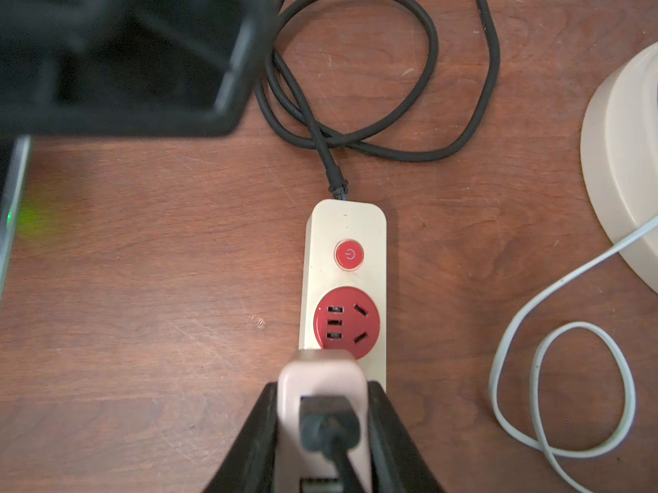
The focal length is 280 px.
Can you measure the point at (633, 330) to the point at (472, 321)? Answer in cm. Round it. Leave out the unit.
11
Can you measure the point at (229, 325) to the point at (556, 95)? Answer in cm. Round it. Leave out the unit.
29
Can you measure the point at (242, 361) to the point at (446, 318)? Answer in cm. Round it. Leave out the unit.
13
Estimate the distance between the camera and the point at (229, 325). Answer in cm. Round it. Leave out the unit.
18
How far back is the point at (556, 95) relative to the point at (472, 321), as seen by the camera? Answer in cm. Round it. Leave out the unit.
3
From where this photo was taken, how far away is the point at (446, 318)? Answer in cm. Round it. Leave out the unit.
18
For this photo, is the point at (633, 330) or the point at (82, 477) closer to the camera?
point at (82, 477)
